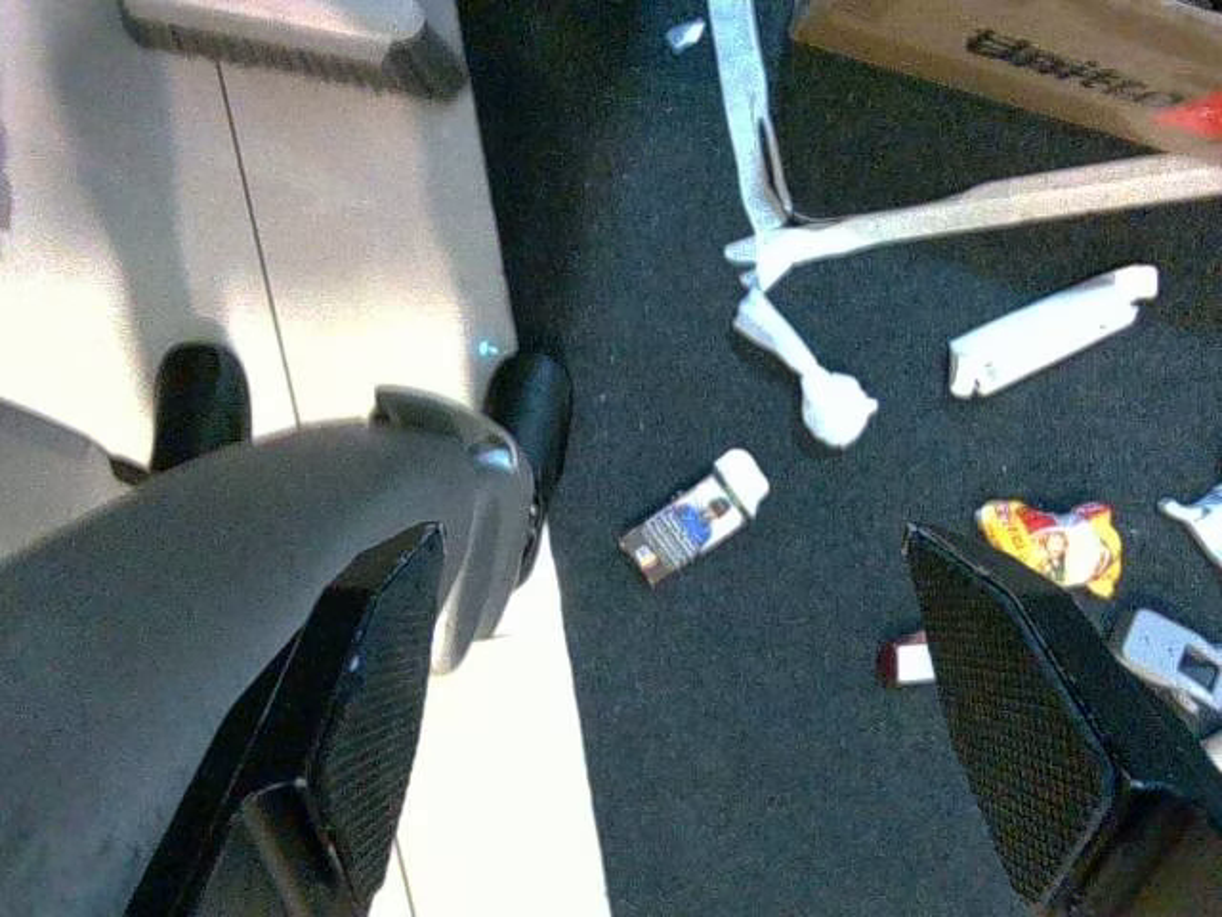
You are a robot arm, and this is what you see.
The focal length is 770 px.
Tell me if the small bottle-like packet at (707,514) would slide into a 8.7 centimeters opening without touching the sides. Yes or no?
Answer: Yes.
Using depth, how far is the white strip at (1142,180) from the small bottle-like packet at (707,514)?
Answer: 41.8 centimeters.
I need the length of the small bottle-like packet at (707,514).
Answer: 12.3 centimeters.
Give me the range from the camera to the yellow wrapper.
Answer: 60.4 centimeters.
